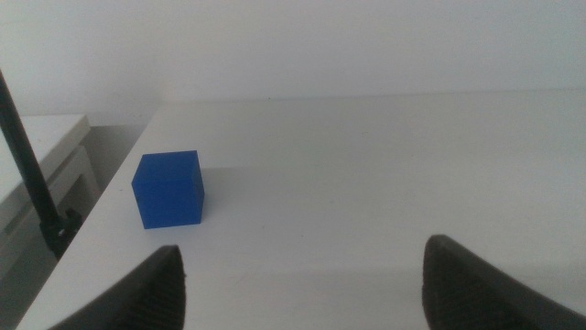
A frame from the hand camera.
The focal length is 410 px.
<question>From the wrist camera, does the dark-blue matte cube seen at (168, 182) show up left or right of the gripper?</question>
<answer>From what I can see, left.</answer>
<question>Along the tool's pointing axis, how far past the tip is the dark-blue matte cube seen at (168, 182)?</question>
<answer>About 232 mm.</answer>
